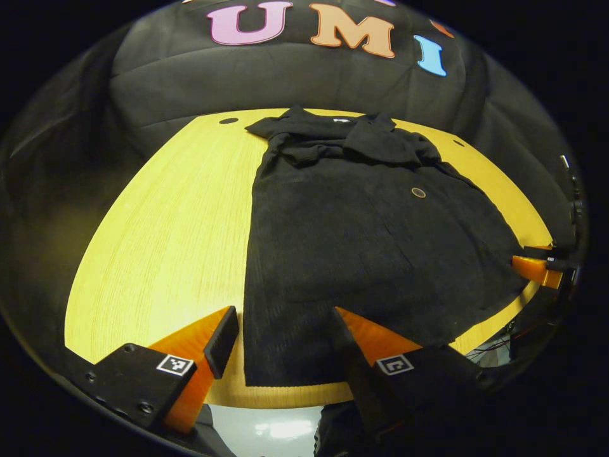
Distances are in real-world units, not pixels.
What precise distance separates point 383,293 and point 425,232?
0.101 metres

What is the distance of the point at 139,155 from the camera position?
1.883 ft

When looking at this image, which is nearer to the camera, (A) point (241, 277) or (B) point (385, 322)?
(B) point (385, 322)

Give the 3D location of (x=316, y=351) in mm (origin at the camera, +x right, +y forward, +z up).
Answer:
(11, 111, -92)

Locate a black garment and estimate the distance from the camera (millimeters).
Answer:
[372,240], 183 millimeters

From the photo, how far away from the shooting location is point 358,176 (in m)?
0.258

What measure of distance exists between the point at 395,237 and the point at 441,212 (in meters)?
0.097

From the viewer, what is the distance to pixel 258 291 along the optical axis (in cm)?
14.3

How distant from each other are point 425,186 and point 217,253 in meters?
0.291

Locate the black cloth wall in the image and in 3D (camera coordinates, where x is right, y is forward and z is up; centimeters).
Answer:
(283, 89), at (-5.6, 53.9, 54.8)

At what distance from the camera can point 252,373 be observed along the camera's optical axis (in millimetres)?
94

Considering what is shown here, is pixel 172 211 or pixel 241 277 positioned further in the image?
pixel 172 211

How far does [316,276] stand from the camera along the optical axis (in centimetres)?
15.5

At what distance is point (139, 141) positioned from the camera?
527 mm

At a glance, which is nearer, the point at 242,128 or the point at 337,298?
the point at 337,298

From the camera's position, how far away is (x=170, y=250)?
16.9 cm

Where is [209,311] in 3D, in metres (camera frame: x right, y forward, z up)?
(-0.074, 0.133, -0.076)

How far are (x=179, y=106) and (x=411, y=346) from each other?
0.863m

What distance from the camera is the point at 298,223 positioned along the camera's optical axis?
19.3cm

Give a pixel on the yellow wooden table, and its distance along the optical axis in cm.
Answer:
[169, 240], 17.7 cm
